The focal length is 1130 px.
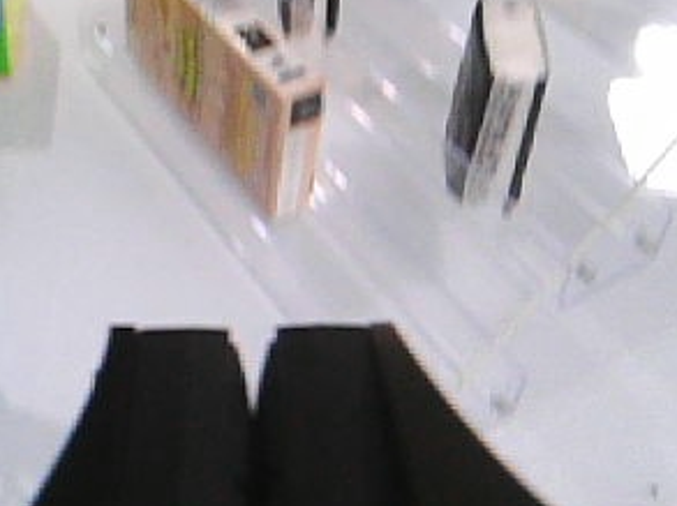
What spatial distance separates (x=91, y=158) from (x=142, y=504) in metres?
0.50

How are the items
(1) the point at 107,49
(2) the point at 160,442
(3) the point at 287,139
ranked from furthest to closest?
1. (1) the point at 107,49
2. (3) the point at 287,139
3. (2) the point at 160,442

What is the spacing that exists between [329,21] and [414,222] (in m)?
0.11

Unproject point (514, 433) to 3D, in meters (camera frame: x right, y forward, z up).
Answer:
(0.071, 0.492, -0.073)

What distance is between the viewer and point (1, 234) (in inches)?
20.77

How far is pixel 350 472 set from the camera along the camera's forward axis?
9.5 centimetres

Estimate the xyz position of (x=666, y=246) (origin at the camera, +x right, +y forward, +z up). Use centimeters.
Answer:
(15.8, 57.5, 0.5)

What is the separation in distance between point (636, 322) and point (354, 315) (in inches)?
5.06

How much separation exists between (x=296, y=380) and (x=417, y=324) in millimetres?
419

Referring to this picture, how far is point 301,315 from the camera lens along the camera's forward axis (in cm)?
51.8

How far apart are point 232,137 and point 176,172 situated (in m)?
0.04

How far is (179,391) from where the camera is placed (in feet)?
0.33

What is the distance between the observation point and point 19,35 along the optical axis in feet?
2.04

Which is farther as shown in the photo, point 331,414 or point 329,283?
point 329,283

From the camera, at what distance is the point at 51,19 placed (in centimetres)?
64.2

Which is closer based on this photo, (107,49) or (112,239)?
(112,239)

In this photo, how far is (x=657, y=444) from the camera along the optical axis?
19.60 inches

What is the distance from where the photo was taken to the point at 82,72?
613 mm

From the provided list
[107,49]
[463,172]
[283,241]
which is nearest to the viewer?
[463,172]

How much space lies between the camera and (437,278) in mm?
543

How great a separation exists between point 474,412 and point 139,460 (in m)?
0.41

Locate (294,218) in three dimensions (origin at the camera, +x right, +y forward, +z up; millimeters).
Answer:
(-21, 555, 17)

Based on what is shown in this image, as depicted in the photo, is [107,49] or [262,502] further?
[107,49]
